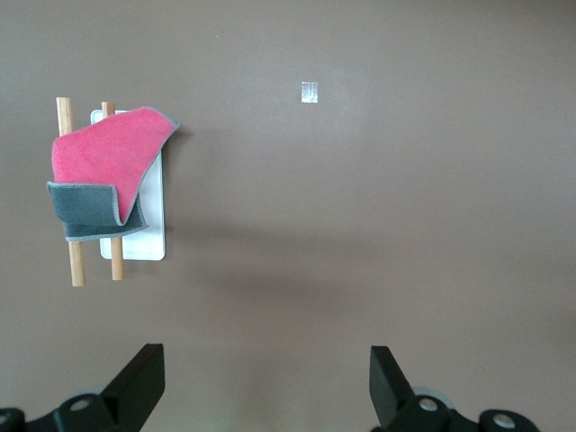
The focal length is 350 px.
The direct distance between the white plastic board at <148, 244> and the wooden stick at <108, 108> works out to 0.230m.
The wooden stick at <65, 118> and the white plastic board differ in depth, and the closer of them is the wooden stick.
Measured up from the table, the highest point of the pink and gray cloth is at 0.146m.
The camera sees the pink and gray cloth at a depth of 0.445m.
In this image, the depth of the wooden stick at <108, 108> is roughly 0.451m.
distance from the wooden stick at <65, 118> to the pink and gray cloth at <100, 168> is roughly 0.071m
